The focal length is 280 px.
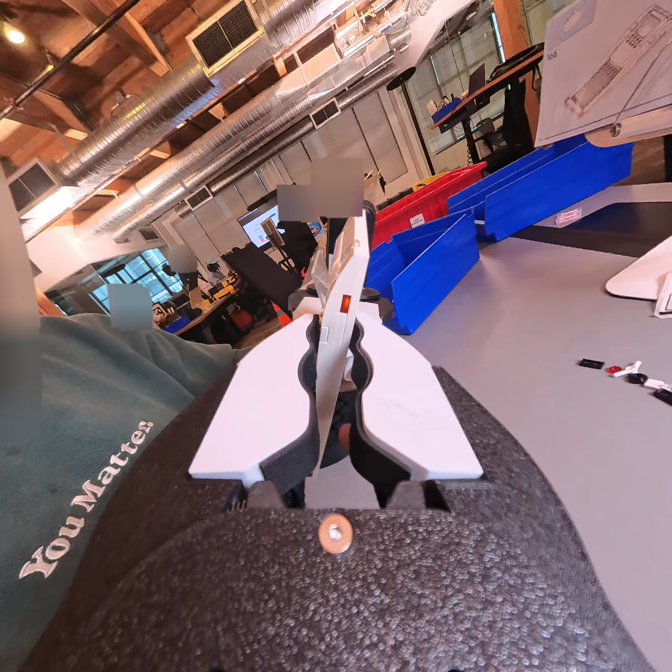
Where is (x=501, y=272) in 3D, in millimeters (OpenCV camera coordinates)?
(286, -109, 488)

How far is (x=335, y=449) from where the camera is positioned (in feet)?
1.03

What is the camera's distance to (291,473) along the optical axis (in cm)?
7.1

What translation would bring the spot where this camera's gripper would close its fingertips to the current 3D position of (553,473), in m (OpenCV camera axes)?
(0.158, 0.108, 0.059)

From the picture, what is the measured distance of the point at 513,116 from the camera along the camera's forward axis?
2.79 meters

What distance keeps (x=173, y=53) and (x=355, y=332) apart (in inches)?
195.24

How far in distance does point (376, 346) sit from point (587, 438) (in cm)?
21.7

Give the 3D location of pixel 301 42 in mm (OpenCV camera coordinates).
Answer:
(-495, -4168, 4004)

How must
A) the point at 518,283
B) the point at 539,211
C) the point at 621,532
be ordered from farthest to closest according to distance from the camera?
1. the point at 539,211
2. the point at 518,283
3. the point at 621,532

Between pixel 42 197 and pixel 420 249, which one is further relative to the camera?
pixel 42 197

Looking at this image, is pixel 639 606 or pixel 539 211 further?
pixel 539 211

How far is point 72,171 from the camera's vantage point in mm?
3120

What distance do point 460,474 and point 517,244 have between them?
2.043 ft

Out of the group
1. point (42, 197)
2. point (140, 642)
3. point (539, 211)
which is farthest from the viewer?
point (42, 197)

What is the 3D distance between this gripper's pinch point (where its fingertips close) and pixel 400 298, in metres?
0.30

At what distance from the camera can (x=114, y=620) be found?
1.59 inches

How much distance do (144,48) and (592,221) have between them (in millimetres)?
4216

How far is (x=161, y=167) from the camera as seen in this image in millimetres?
4977

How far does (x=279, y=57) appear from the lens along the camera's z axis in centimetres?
410.1

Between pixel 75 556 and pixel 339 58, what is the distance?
617.6cm

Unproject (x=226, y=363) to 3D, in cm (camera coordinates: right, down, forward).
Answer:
(-17.5, 4.3, 45.1)

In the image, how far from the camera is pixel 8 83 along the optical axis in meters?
2.59

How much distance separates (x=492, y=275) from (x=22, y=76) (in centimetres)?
458.1

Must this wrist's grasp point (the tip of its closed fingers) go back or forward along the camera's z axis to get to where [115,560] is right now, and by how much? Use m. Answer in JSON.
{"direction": "back", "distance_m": 0.095}

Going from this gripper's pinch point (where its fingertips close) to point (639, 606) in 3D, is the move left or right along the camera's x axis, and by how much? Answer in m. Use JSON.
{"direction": "right", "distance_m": 0.150}

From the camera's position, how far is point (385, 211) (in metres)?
1.05

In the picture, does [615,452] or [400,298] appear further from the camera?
[400,298]
